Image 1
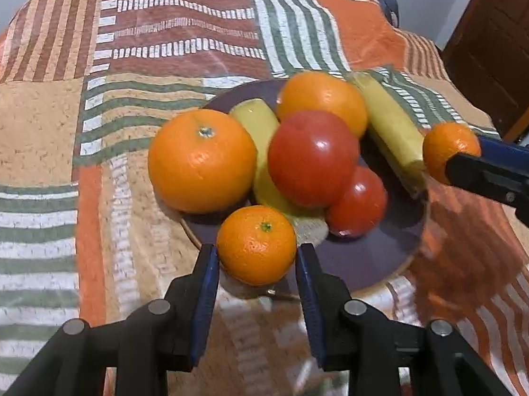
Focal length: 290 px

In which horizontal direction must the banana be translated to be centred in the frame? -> left
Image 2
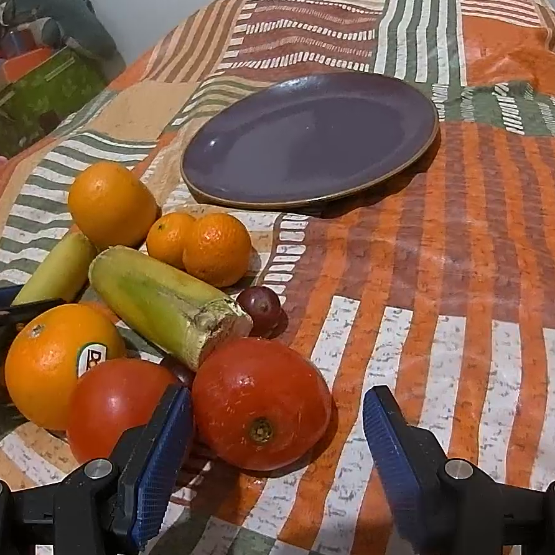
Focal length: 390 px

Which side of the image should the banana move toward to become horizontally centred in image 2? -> right
